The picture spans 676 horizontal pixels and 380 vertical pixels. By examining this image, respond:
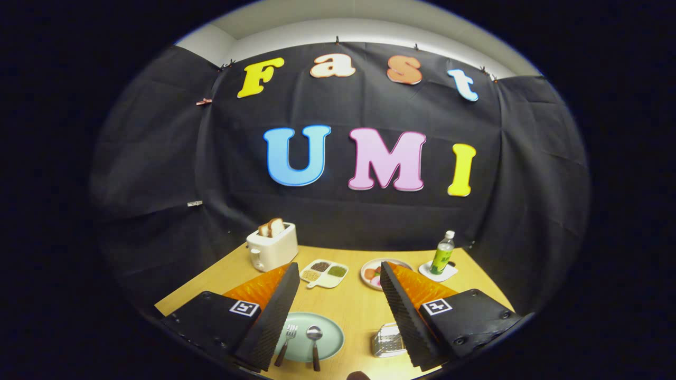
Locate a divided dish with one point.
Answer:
[324, 273]

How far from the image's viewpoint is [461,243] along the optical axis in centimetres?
78.2

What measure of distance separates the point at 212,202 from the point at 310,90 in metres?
0.891

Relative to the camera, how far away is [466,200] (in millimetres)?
726

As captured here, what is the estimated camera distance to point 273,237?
1.898ft

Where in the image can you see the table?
(354,311)

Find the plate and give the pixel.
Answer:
(327,338)

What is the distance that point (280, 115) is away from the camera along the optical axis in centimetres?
70.2

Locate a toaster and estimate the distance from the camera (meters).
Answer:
[271, 249], 0.535 meters

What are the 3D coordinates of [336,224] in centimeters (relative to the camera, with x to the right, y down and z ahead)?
(-2.6, 15.0, 81.1)

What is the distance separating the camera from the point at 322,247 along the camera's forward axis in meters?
0.844

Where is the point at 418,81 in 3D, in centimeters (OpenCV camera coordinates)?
(37.7, -65.4, 60.4)

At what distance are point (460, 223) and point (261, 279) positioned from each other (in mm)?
956

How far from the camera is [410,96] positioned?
63.4 cm

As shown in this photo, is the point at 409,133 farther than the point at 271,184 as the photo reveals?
No

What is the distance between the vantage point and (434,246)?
799mm

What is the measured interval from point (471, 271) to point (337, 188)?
0.726 m

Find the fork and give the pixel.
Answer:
(289,335)

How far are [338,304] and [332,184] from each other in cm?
55.1

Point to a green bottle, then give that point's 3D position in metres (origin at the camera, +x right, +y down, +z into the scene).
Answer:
[443, 253], at (0.337, 0.217, 0.477)

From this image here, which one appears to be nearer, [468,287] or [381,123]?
[468,287]

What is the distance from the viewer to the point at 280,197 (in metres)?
0.803
